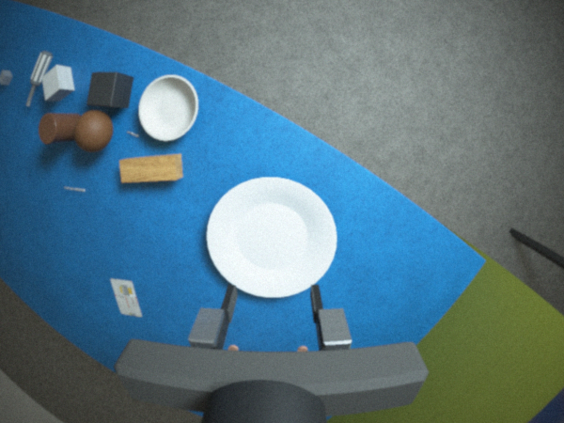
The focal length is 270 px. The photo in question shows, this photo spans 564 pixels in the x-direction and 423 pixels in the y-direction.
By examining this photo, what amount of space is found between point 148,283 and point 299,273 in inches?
11.01

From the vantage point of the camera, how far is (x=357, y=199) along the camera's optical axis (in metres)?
0.397

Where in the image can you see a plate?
(272, 237)

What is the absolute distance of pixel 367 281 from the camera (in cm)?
43.6

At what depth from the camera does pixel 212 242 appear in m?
0.400

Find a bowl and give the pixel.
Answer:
[168, 107]

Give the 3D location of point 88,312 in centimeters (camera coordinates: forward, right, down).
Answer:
(48.4, -44.4, 23.3)

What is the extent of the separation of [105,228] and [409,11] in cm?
134.1

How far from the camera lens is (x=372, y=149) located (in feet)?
3.478

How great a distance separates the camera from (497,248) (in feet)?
3.860

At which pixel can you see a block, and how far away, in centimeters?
(151, 168), 36.4 centimeters

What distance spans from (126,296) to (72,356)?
6.736ft

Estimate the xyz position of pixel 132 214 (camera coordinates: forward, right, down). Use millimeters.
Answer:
(413, -254, 6)

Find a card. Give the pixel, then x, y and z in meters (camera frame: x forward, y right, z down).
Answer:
(126, 297), at (0.462, -0.310, 0.172)

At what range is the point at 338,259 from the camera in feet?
1.395

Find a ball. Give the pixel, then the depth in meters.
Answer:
(93,131), 0.316 meters

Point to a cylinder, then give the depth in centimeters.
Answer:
(57,127), 30.4 centimeters

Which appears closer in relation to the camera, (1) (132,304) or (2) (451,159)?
(1) (132,304)

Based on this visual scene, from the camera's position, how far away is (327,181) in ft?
1.280

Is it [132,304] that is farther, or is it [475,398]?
[132,304]

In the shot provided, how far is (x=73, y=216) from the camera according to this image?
0.418m

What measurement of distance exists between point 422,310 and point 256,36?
1.090 metres

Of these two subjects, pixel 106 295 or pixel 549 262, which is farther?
pixel 549 262
